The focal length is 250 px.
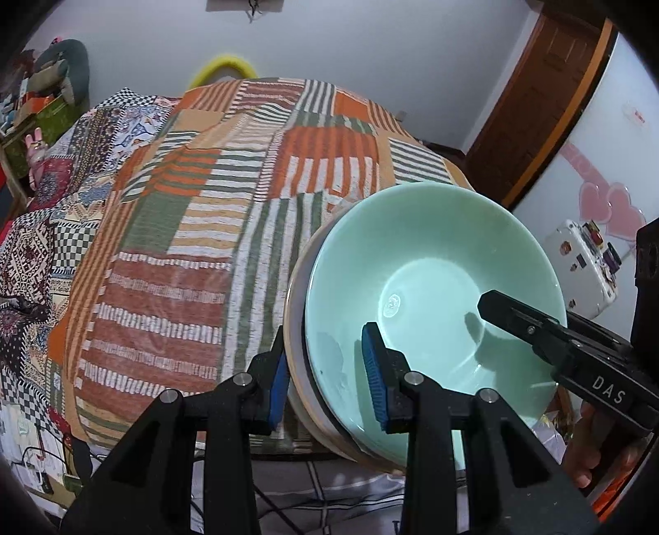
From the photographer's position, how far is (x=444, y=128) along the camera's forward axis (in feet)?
6.00

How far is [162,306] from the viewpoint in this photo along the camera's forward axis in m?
0.22

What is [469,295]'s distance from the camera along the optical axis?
5.85 inches

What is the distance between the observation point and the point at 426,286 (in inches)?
5.87

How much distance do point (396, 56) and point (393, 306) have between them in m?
1.79

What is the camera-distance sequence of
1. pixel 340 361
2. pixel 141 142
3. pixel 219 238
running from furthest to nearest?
pixel 141 142 > pixel 219 238 > pixel 340 361

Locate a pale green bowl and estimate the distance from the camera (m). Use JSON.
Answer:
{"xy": [433, 296], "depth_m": 0.148}

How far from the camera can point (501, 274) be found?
13.8cm

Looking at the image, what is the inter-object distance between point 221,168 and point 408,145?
37.1 cm

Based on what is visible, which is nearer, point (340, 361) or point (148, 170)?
point (340, 361)

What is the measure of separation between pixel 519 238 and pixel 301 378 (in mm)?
143

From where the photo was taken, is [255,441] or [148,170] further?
[148,170]

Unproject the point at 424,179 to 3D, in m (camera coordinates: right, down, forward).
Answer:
(0.170, -0.156, 0.417)

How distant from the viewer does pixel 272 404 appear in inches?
2.75

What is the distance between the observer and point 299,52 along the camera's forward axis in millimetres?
1066

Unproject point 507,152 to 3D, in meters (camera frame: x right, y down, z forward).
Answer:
(1.453, -0.938, 1.550)

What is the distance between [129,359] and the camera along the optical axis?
0.18 meters

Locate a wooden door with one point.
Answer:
[548, 95]

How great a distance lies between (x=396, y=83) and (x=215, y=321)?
1.85m
